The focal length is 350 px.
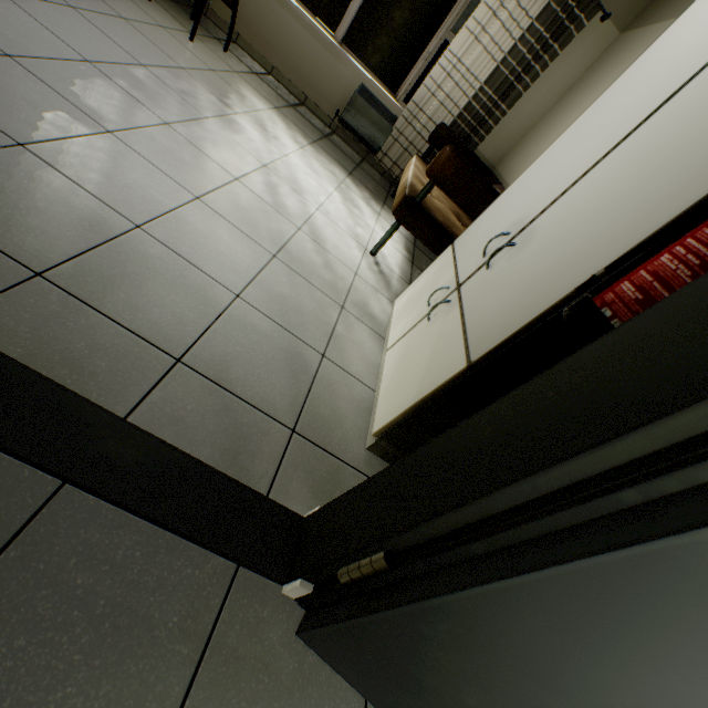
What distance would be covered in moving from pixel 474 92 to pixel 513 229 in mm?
3577

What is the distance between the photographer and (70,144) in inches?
62.6

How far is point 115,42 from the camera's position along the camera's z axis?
2424 millimetres

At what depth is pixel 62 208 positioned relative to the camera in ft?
4.47

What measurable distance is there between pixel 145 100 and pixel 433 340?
2.35m

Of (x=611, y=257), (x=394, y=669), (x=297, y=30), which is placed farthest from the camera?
(x=297, y=30)

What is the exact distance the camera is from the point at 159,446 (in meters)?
1.04

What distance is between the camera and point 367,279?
2.66 m

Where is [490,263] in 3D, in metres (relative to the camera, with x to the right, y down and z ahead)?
(0.59, -0.39, 1.54)

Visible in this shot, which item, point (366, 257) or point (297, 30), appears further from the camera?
point (297, 30)

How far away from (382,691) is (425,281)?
5.98 feet

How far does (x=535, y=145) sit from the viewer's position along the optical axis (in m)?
3.80

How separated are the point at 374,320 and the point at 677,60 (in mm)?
1699

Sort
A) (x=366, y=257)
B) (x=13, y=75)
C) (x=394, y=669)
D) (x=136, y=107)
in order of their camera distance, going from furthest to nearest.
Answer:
1. (x=366, y=257)
2. (x=136, y=107)
3. (x=13, y=75)
4. (x=394, y=669)

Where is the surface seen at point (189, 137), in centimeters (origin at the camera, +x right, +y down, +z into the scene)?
(-106, -139, 228)

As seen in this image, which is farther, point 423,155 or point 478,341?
point 423,155

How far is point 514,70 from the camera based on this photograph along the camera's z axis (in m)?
3.91

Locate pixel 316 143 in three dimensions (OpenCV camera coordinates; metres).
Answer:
(-0.41, -2.33, 3.92)

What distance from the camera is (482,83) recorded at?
400 centimetres

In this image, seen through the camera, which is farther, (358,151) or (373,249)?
(358,151)

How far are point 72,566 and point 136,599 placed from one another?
0.53 ft

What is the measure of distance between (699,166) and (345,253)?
2.05 meters

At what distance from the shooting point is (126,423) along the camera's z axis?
103 cm
